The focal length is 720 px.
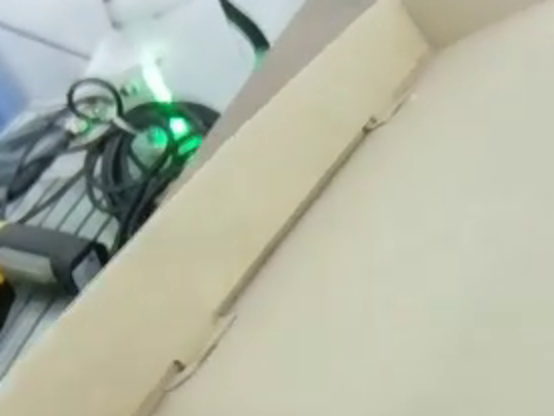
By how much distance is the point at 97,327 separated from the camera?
0.731 feet

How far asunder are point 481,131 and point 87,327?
0.153 metres

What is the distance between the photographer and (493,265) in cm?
18.1

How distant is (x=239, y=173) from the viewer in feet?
0.912

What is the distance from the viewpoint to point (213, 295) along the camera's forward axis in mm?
256

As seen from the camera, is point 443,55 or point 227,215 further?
point 443,55

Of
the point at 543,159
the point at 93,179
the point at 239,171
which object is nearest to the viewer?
the point at 543,159

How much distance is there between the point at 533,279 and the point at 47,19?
214.1cm

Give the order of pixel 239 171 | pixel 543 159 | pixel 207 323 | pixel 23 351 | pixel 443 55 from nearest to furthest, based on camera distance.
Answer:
pixel 543 159, pixel 207 323, pixel 239 171, pixel 443 55, pixel 23 351

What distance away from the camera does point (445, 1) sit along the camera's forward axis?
14.70 inches

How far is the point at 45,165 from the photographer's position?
722mm

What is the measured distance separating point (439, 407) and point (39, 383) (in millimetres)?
121

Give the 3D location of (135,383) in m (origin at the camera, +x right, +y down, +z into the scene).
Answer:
(-0.047, 0.055, 0.227)

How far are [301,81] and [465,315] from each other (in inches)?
6.66

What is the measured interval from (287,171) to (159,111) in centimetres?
41.7

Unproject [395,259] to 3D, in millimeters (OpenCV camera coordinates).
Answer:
(36, 15, 219)

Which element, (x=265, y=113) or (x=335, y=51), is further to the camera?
(x=335, y=51)

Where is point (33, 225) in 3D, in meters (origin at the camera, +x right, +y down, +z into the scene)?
(-0.236, 0.012, 0.678)

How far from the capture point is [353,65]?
34.5cm

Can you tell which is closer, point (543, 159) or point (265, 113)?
point (543, 159)

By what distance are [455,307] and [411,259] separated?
1.47 inches

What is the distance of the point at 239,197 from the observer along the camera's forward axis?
0.276 meters

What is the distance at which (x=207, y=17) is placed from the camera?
71.0cm
